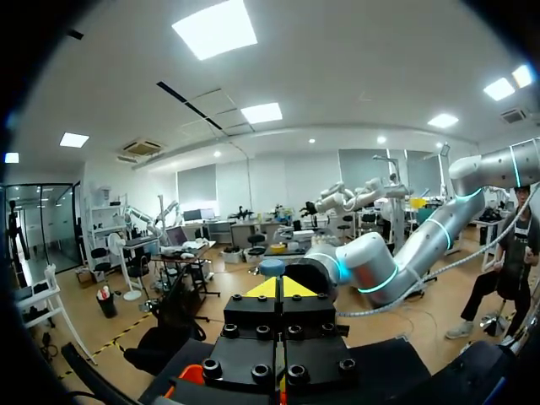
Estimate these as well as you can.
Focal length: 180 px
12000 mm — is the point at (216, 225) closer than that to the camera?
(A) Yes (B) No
(A) Yes
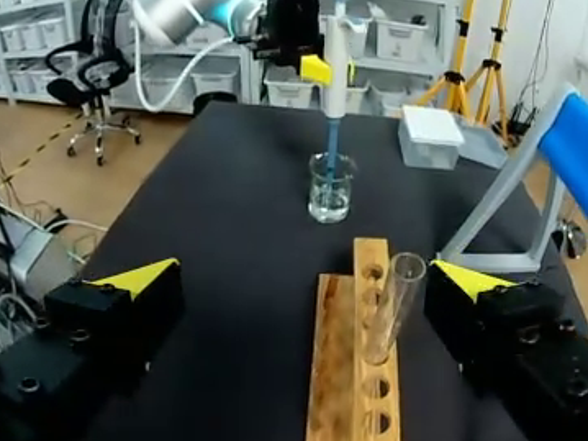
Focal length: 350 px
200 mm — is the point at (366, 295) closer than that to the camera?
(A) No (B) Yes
(A) No
